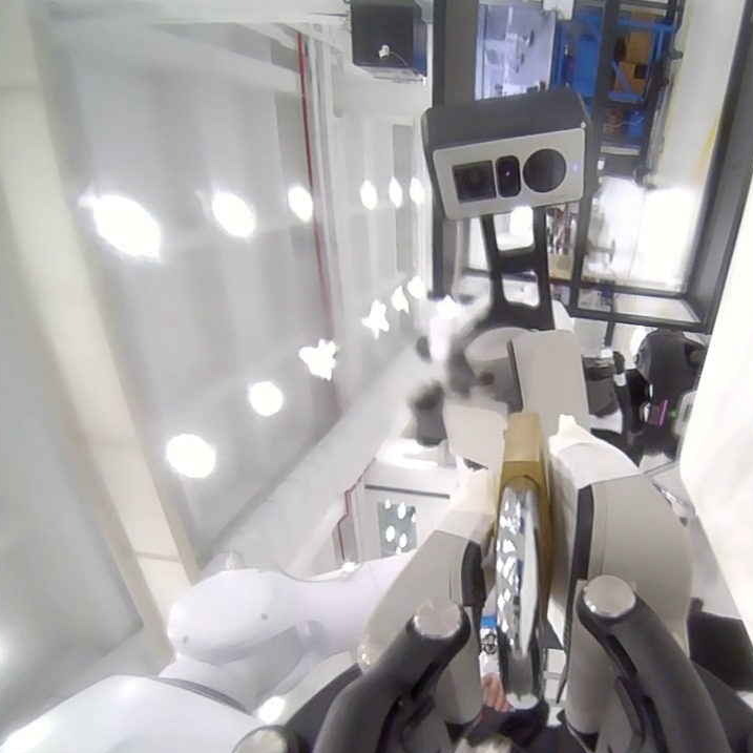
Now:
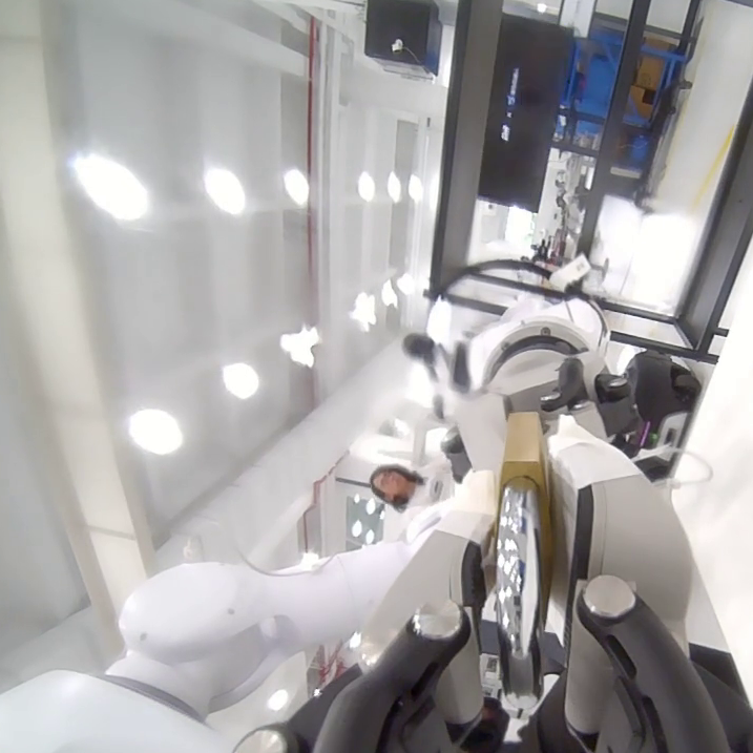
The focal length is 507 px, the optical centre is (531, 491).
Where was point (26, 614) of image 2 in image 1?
[85, 640]
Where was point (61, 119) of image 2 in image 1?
[68, 162]
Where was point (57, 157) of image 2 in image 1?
[67, 199]
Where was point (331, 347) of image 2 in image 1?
[349, 357]
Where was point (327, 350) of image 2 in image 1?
[345, 360]
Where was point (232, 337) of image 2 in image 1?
[253, 357]
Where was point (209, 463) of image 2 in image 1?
[243, 481]
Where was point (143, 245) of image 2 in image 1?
[159, 276]
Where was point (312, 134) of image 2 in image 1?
[311, 149]
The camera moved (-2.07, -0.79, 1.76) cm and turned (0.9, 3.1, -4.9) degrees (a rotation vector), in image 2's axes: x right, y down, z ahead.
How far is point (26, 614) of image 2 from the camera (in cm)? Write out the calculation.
Same point in image 1: (85, 640)
Lens distortion: too large to triangulate
Depth by eye ≈ 321.2 cm
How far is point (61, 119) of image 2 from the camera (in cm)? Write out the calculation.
Same point in image 1: (68, 162)
Lens distortion: too large to triangulate
Depth by eye ≈ 248.1 cm
